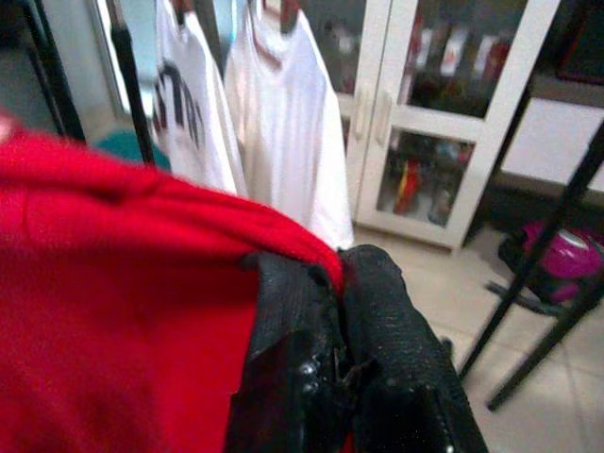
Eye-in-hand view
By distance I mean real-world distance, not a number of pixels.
1. What distance is there between pixel column 276, row 37 and pixel column 204, row 225? Reply in plain English.
~46.2 cm
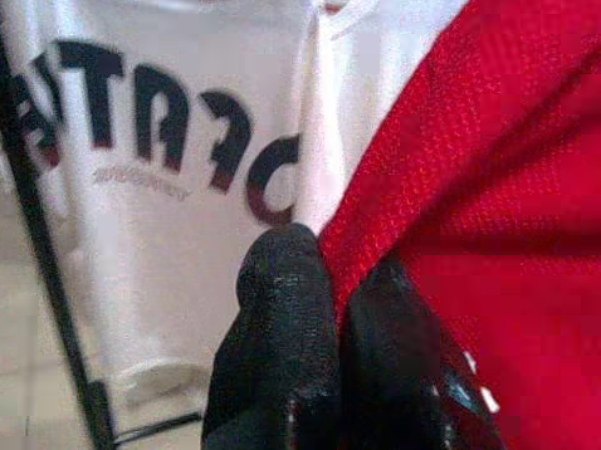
2. What distance is there between pixel column 275, row 140 and pixel column 423, row 177? Reply in plain English.
~35.7 cm
